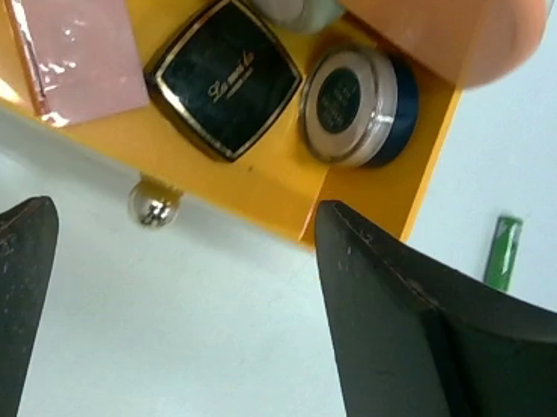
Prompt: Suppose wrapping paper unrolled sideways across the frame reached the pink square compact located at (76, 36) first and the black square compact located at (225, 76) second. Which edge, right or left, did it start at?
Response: Left

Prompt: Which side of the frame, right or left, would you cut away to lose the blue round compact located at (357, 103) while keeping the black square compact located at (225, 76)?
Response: Right

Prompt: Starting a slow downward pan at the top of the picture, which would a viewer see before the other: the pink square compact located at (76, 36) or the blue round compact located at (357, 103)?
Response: The pink square compact

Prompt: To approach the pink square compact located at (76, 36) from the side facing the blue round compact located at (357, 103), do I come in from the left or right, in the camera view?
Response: Right

